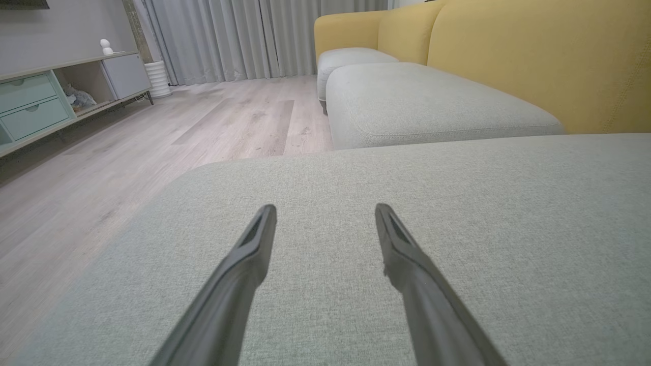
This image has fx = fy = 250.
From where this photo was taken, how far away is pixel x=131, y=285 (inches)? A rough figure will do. 9
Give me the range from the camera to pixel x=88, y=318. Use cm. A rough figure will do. 20
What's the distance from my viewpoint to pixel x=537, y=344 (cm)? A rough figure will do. 16
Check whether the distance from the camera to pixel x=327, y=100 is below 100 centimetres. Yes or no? No.
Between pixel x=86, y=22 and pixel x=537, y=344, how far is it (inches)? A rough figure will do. 129
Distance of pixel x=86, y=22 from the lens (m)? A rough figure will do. 2.00
